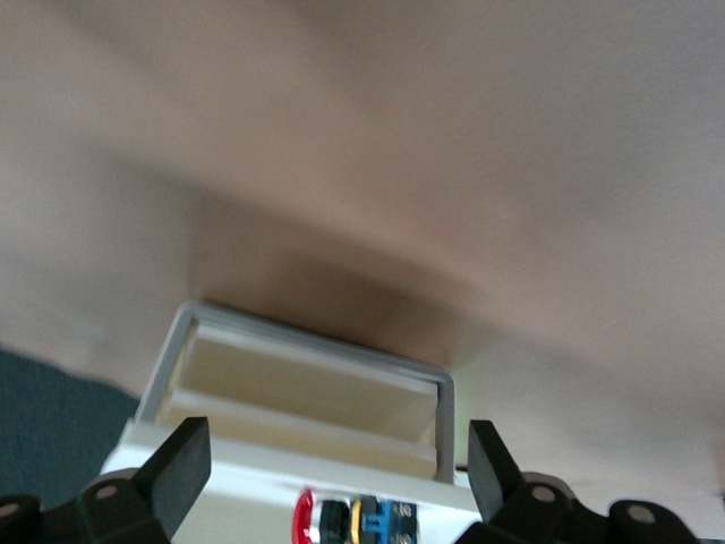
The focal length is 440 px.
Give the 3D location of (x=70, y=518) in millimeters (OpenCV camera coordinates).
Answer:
(-68, 56, 100)

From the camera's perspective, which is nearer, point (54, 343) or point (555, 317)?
point (555, 317)

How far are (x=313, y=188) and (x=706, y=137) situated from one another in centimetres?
20.2

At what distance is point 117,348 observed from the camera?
564mm

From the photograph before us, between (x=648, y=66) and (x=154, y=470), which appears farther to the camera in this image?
(x=648, y=66)

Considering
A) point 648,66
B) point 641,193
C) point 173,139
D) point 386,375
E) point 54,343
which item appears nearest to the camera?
point 648,66

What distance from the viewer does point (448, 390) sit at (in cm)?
45.5

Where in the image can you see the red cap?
(305, 519)

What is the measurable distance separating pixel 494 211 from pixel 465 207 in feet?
0.058

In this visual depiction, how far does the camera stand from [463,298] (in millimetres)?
345

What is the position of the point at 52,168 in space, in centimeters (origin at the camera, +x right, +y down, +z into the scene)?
(-20.9, -7.2, 29.0)

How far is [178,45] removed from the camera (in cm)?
20.4

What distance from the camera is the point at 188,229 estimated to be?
0.324m

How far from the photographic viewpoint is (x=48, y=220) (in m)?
0.342

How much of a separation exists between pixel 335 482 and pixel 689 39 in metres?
0.305

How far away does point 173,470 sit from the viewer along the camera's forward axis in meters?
0.122

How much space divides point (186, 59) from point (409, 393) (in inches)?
14.55

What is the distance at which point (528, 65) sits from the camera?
18.7 centimetres
